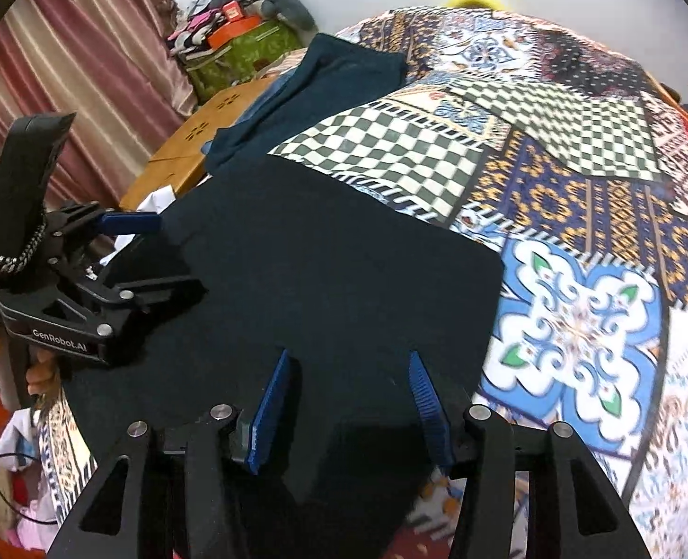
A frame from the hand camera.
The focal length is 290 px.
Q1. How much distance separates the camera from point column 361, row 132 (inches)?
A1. Somewhere near 9.7 inches.

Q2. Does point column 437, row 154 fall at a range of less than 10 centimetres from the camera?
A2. no

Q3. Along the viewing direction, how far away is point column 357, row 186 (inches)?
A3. About 7.9 inches from the camera.

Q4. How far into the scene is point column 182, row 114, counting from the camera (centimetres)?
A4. Its depth is about 132.7 centimetres.

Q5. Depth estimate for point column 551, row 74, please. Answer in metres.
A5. Around 0.292 metres.

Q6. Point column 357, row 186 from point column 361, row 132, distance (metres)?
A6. Straight line: 0.083 metres.

